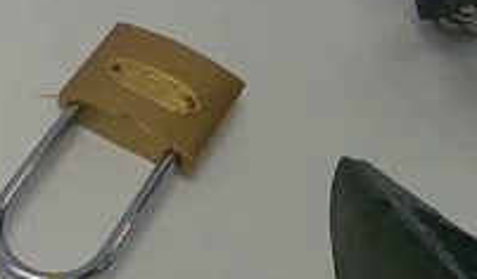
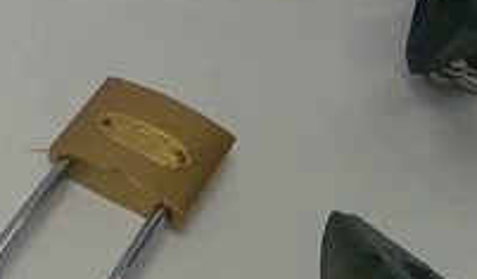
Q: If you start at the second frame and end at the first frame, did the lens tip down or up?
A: down
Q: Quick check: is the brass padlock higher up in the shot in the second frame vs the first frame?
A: no
